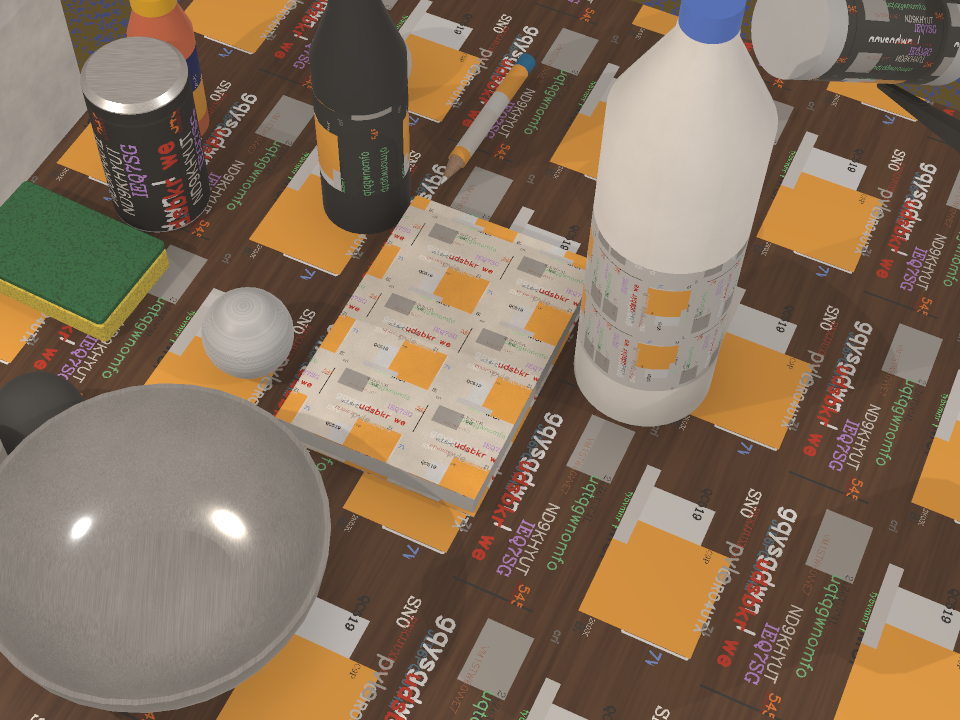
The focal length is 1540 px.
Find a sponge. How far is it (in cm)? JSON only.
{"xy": [75, 261], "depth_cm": 98.4}
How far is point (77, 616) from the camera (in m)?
0.86
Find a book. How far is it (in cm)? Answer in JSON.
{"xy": [439, 354], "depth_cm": 95.4}
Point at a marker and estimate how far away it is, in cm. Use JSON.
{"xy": [489, 115], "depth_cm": 108.1}
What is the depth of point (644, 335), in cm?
87.5
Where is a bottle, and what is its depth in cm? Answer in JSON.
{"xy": [672, 217], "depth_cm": 78.8}
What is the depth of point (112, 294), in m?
0.97
